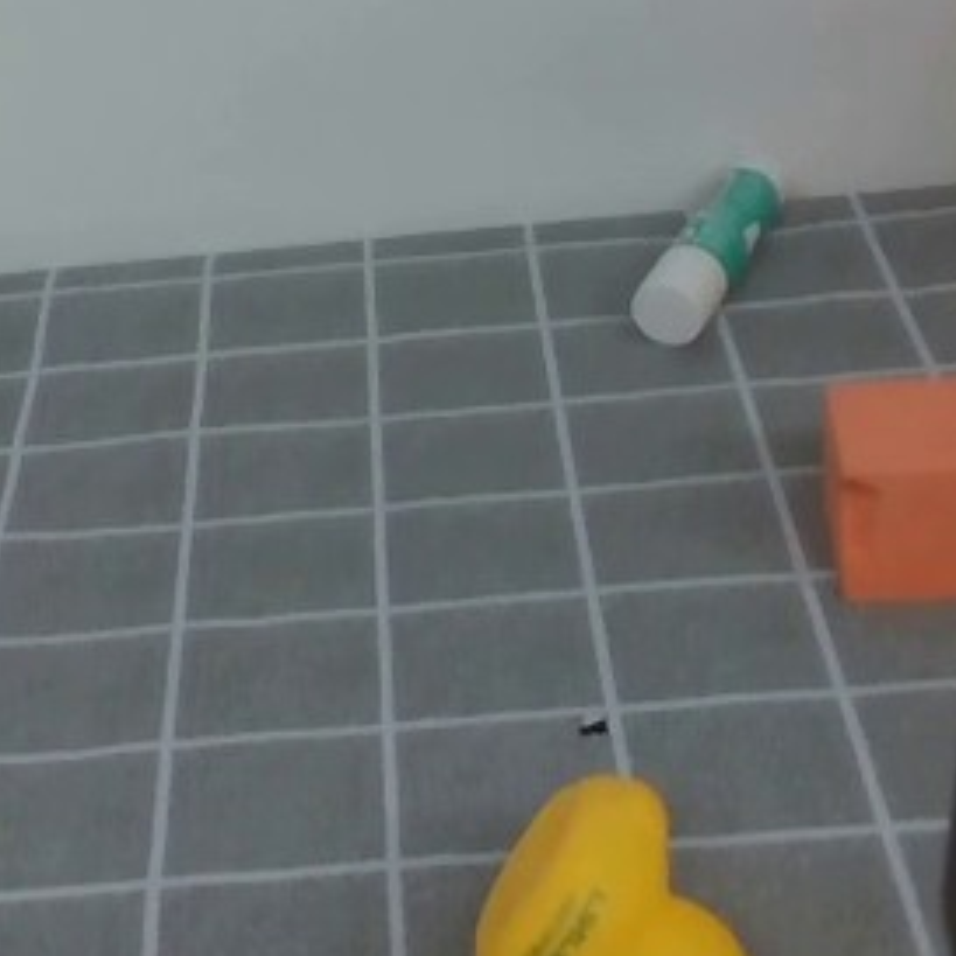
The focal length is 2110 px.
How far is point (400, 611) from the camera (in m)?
0.505
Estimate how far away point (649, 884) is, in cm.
37.7
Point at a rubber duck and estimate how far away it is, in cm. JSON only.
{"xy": [593, 940], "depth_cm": 37.0}
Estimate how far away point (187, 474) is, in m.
0.565
